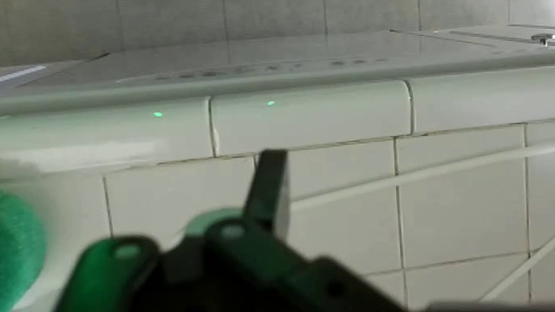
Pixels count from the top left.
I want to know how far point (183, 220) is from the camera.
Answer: I'd estimate 18.7 in.
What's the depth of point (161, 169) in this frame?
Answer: Maybe 18.3 in.
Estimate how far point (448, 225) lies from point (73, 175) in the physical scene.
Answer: I get 11.7 in.
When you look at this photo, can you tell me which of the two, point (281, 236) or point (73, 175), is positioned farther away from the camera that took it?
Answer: Point (73, 175), it's more distant.
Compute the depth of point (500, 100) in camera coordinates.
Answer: 18.3 in from the camera.
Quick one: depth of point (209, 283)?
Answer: I'd say 4.6 in.
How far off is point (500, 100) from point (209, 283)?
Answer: Straight line: 16.0 in.
